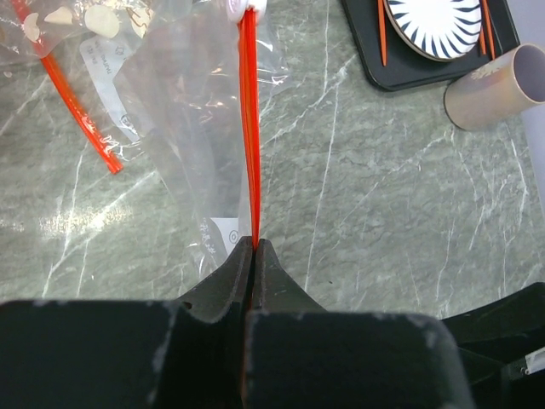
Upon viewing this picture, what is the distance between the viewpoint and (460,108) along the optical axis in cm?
51.9

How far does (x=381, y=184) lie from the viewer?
487 mm

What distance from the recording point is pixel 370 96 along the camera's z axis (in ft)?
1.63

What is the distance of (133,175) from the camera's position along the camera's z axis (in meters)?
0.38

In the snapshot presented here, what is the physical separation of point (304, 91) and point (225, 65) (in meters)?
0.11

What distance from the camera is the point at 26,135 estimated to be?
0.35 metres

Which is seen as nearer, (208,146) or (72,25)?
(72,25)

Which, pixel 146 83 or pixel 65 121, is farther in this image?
pixel 146 83

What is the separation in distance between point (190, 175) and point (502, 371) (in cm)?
34.0

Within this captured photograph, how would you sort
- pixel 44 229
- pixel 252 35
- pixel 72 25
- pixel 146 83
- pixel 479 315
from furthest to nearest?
pixel 146 83 > pixel 44 229 > pixel 72 25 > pixel 479 315 > pixel 252 35

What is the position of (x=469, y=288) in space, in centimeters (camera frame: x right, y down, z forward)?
(31.2, 12.9, 52.0)

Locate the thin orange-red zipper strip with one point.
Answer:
[249, 129]

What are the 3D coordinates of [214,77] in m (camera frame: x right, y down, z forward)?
(-0.072, -0.164, 0.421)

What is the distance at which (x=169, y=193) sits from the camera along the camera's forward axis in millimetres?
388

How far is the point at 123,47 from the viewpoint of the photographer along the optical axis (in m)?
0.39

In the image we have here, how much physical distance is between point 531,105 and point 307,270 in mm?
380

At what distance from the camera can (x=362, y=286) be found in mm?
458

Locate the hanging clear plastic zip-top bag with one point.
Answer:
(187, 111)

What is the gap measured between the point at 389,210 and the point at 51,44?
0.46m
